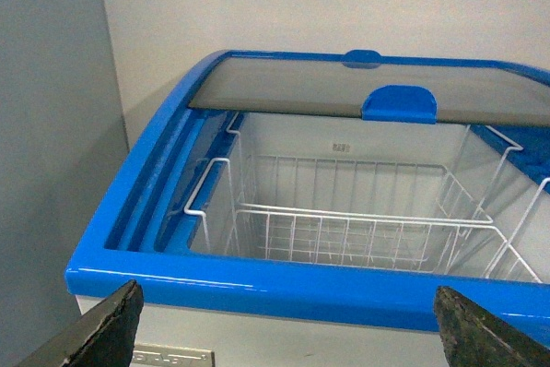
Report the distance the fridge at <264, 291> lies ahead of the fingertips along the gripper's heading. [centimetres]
about 9.7 cm
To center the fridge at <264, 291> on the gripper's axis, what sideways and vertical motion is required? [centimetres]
left by 0.3 cm / down by 8.3 cm
